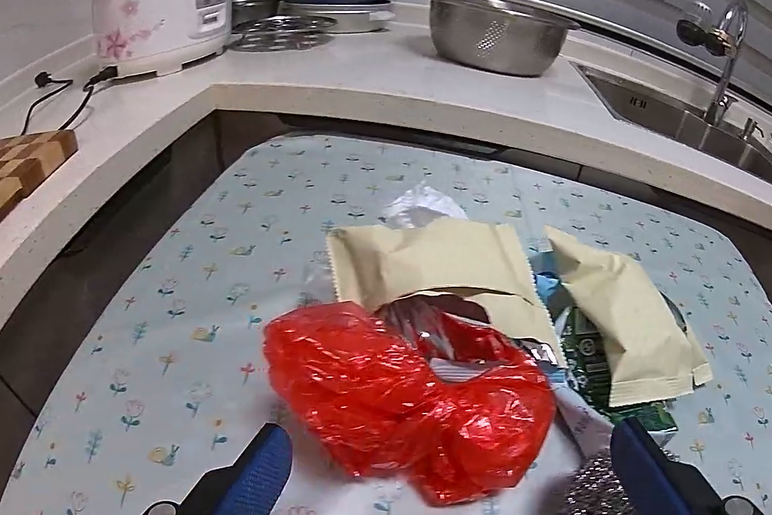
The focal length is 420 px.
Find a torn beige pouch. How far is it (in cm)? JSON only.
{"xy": [431, 262], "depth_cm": 22.6}
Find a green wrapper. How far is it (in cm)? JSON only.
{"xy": [586, 347], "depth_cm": 28.1}
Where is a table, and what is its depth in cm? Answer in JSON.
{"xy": [185, 296], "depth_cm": 28.8}
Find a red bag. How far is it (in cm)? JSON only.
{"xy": [404, 399], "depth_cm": 18.9}
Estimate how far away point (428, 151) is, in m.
0.506
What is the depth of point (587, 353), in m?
0.280
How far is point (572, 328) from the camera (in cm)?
27.9
